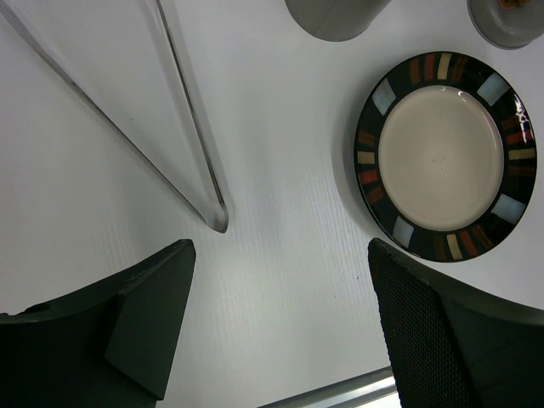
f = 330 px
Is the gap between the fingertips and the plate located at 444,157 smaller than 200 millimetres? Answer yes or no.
No
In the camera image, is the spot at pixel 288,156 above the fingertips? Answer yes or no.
Yes
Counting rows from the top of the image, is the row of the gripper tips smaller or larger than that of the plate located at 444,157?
Larger
